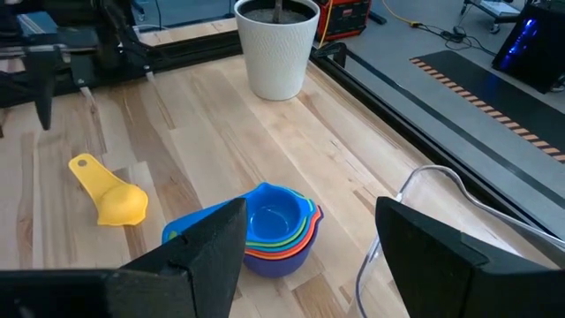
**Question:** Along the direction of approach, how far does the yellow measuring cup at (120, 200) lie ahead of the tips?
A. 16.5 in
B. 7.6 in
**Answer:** B. 7.6 in

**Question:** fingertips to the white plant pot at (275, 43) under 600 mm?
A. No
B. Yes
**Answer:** B. Yes

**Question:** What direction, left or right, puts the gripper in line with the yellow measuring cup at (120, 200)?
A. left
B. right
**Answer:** A. left

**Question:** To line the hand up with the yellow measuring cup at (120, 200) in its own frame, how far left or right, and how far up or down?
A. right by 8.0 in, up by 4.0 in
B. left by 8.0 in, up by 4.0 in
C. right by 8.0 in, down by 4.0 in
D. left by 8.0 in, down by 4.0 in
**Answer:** D. left by 8.0 in, down by 4.0 in

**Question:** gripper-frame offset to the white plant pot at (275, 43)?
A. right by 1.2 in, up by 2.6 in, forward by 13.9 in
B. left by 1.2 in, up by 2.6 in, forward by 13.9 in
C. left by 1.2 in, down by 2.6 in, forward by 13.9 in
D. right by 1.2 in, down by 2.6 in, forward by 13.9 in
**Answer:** B. left by 1.2 in, up by 2.6 in, forward by 13.9 in

